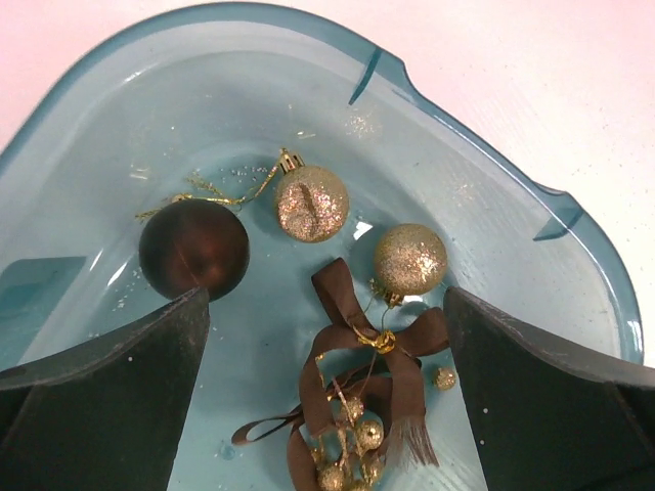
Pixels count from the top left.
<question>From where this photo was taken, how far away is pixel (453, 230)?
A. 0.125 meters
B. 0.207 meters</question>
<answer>B</answer>
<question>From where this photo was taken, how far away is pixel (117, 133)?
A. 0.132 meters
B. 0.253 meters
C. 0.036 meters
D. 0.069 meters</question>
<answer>A</answer>
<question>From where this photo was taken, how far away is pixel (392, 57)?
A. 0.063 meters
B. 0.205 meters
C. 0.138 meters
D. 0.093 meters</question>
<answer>C</answer>
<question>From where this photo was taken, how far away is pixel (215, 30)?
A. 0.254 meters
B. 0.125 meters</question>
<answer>B</answer>
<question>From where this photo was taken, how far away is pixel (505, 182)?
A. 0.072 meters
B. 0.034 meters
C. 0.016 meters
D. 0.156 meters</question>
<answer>D</answer>
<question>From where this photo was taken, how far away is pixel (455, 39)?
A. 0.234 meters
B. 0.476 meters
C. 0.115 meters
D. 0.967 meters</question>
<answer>A</answer>
